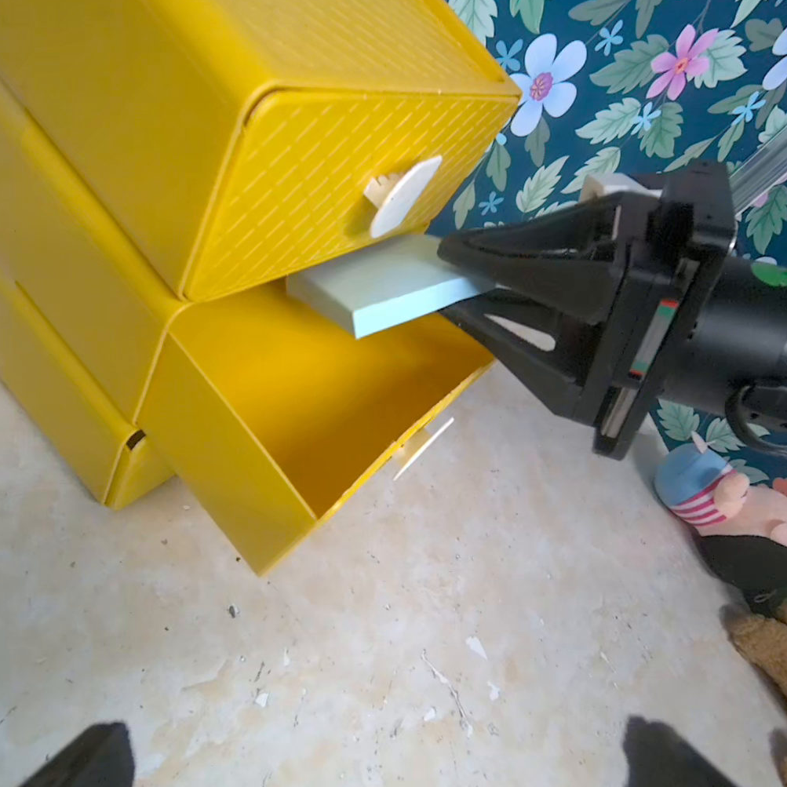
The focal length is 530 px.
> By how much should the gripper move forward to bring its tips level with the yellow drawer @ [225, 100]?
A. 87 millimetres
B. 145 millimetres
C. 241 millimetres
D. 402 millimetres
A. 87 millimetres
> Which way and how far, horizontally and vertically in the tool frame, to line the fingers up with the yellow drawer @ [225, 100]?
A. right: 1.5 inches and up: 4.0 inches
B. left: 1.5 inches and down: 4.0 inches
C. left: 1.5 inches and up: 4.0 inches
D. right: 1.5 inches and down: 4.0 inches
C. left: 1.5 inches and up: 4.0 inches
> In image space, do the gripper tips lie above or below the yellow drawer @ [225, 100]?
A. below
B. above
A. below
